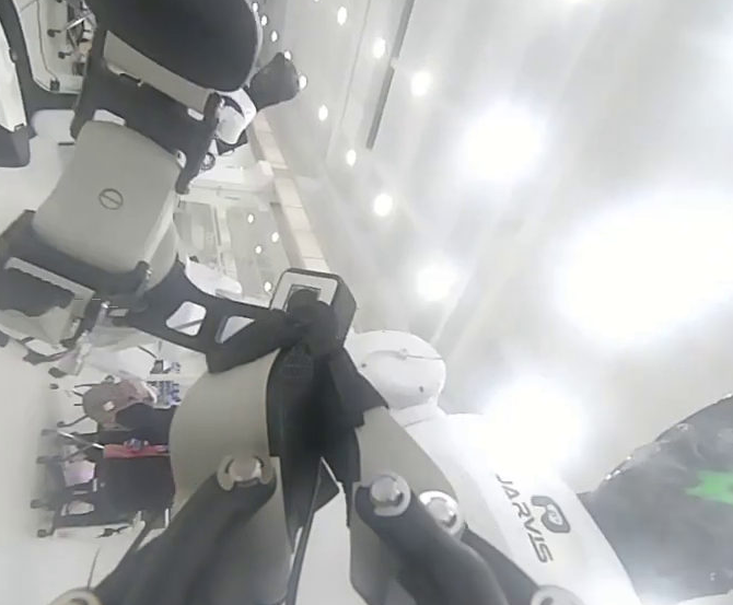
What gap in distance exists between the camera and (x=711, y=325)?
11.749 ft

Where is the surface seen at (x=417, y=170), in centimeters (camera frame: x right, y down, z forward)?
(51.0, -136.5, 560.7)

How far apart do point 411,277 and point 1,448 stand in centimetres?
420.5

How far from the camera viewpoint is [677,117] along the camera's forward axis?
378.0cm

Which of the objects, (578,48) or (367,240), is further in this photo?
(367,240)

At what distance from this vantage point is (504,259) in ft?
15.617

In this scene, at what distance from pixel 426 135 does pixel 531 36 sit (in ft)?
4.172

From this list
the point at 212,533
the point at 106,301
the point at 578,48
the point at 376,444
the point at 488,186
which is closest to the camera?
the point at 212,533

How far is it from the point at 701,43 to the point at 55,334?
4.521 m

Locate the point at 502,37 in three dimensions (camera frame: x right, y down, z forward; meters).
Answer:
(1.166, -2.276, 4.826)

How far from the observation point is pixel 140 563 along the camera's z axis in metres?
0.069

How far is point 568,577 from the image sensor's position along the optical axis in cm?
33.1

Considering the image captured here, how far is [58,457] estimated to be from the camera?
3.434 metres

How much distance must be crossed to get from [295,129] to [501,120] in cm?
315.3

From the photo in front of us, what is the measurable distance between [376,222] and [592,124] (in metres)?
2.511

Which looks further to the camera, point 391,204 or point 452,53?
point 391,204

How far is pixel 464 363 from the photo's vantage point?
200.88 inches

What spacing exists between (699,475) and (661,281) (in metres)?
3.807

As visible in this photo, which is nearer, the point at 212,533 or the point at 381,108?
the point at 212,533

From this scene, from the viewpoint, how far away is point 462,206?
5.147 metres

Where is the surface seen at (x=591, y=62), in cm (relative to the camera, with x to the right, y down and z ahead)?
(170.6, -179.2, 425.0)

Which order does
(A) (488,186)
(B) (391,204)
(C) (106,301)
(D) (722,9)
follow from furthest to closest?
(B) (391,204) > (A) (488,186) > (D) (722,9) > (C) (106,301)

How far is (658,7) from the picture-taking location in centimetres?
391.3
